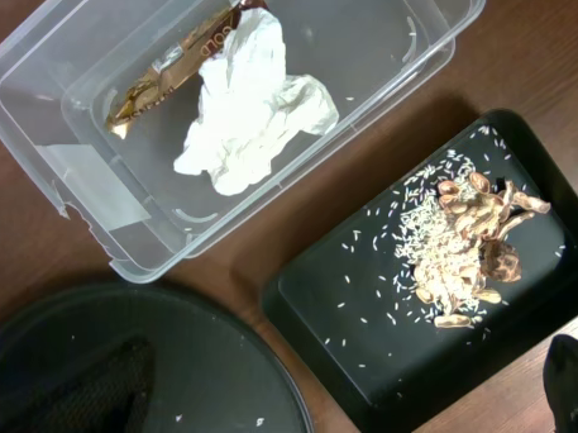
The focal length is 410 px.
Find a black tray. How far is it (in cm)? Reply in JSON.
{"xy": [428, 363], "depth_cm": 39.0}
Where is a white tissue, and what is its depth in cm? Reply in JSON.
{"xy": [262, 104], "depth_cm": 33.3}
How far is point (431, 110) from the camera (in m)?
0.373
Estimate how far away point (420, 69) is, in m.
0.365
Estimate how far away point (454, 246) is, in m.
0.375
